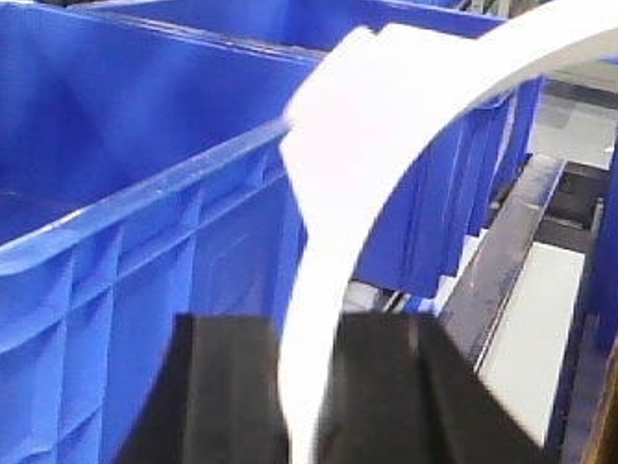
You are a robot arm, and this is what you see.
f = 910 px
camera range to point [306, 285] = 0.106 meters.
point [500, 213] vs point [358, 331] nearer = Point [358, 331].
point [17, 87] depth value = 0.698 meters.
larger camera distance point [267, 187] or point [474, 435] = Point [267, 187].
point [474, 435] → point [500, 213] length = 0.734 meters.
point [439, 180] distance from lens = 0.645 meters.
